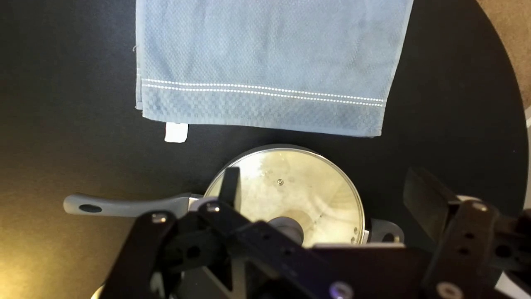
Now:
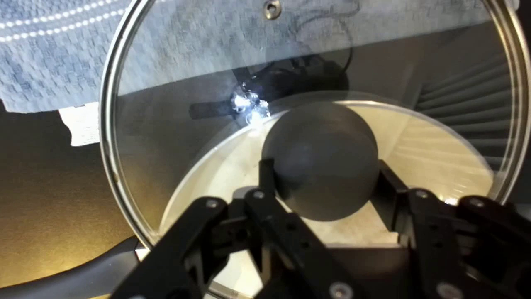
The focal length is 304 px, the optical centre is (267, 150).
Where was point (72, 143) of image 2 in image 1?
[165, 140]
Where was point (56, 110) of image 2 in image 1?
[165, 122]
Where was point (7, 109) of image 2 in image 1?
[143, 115]
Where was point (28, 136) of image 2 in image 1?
[144, 131]
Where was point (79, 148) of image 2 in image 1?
[167, 143]
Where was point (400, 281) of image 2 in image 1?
on the gripper
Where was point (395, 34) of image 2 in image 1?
[331, 129]
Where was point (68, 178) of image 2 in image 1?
[154, 157]
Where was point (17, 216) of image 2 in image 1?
[115, 172]
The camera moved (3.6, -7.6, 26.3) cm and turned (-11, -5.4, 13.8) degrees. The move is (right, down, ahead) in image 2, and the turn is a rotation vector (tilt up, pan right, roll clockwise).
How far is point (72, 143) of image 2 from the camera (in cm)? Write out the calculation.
In image 1: (165, 140)
Lens distortion: small
Without the rotation = (165, 140) rotated by (11, 5.4, -13.8) degrees = (188, 103)
Parallax in x = 188 - 72 = 116 px
Pixels from centre = 188 - 267 = -79 px
Depth = (focal length × move right - pixels from centre × move ahead) / parallax = (304 × 3.6 - (-79) × 26.3) / 116 = (1094.4 - (-2077.7)) / 116 = 3172.1 / 116 = 27.3 cm
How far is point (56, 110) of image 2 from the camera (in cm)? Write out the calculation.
In image 1: (165, 122)
Lens distortion: small
Without the rotation = (165, 122) rotated by (11, 5.4, -13.8) degrees = (183, 86)
Parallax in x = 183 - 56 = 127 px
Pixels from centre = 183 - 267 = -84 px
Depth = (focal length × move right - pixels from centre × move ahead) / parallax = (304 × 3.6 - (-84) × 26.3) / 127 = (1094.4 - (-2209.2)) / 127 = 3303.6 / 127 = 26.0 cm
